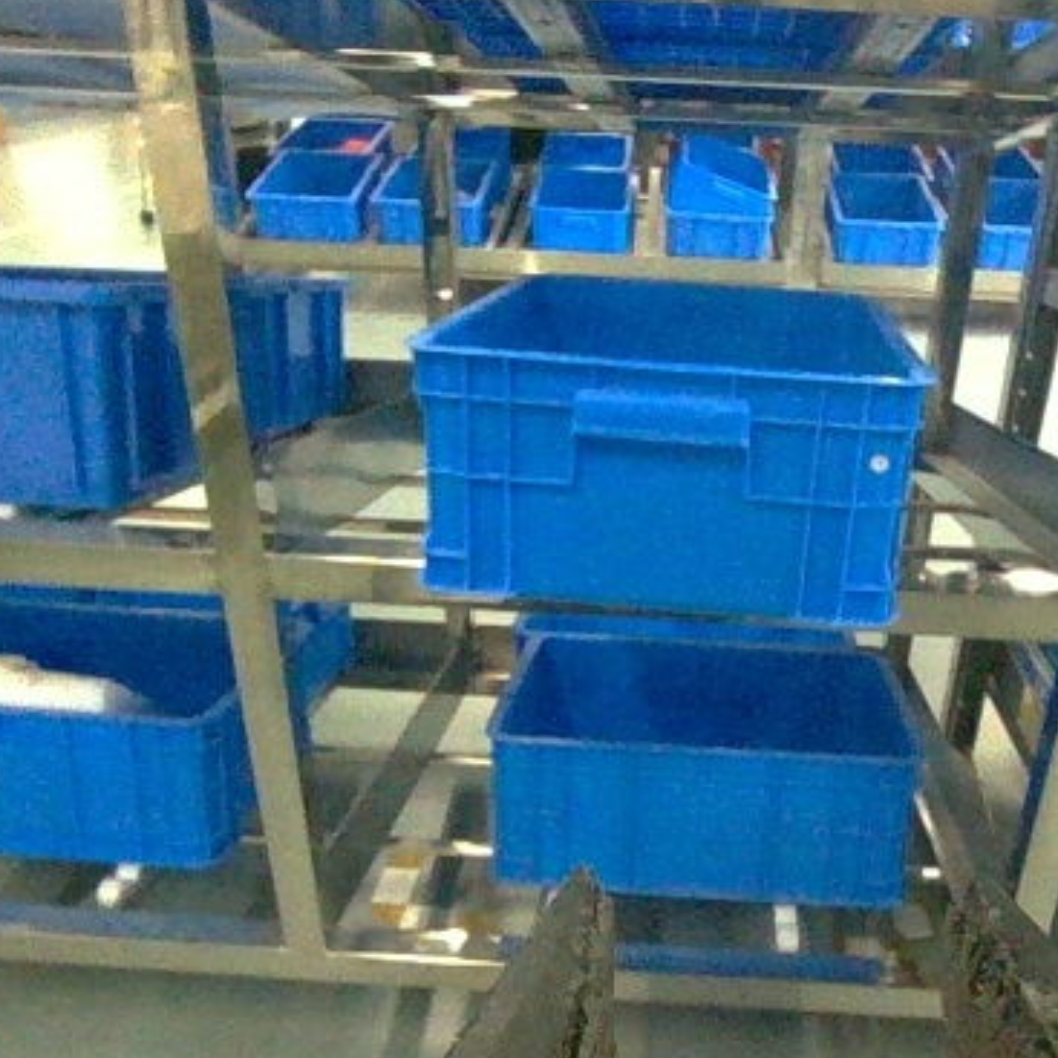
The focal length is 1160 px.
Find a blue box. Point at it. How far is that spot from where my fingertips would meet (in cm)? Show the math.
Where the fingertips would meet: pixel (766, 915), depth ≈ 10.1 cm
Blue box: pixel (606, 416), depth ≈ 68.9 cm
Forward = object depth - fingertip depth = 68.9 - 10.1 = 58.8 cm
Right of the fingertips ≈ -4.3 cm
Down from the fingertips ≈ -16.4 cm
Distance = sqrt(forward^2 + right^2 + down^2) = sqrt(58.8^2 + (-4.3)^2 + (-16.4)^2) = 61.2 cm
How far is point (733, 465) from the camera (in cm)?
70.9
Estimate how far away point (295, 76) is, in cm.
102.5
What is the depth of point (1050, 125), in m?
1.131
